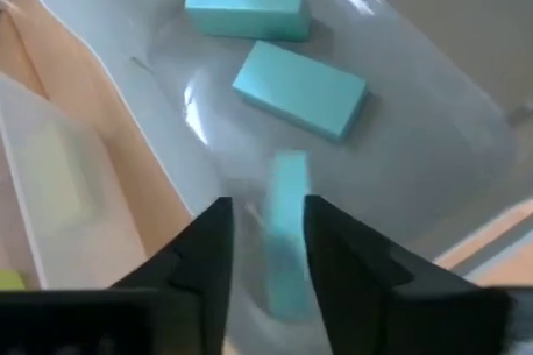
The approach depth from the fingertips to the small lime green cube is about three inches.
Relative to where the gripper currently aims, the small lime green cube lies six inches left and three inches down.
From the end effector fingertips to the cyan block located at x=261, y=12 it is four inches.
